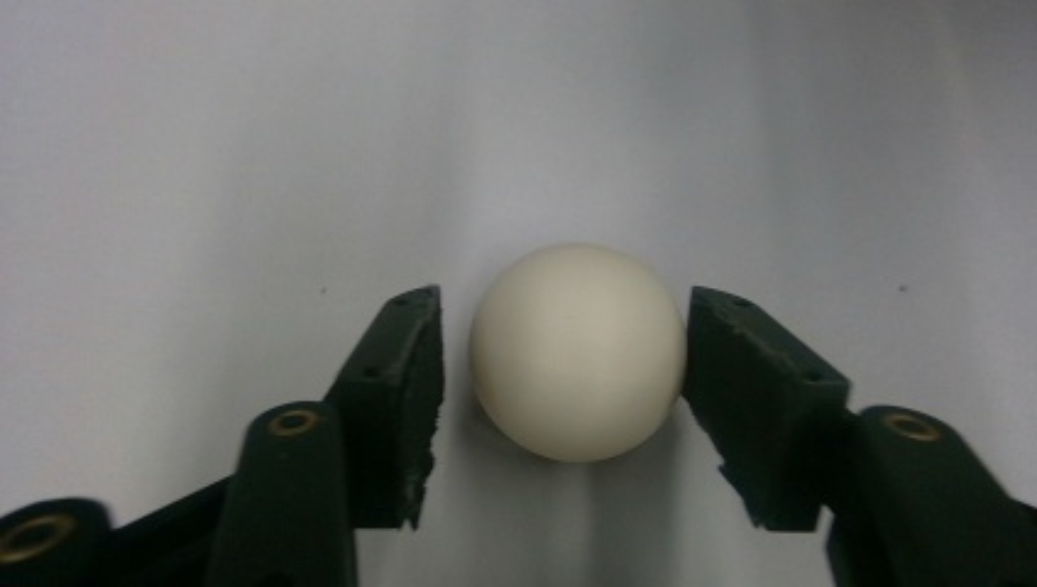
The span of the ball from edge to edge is 1.3 inches.
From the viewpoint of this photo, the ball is 3.2 inches away.
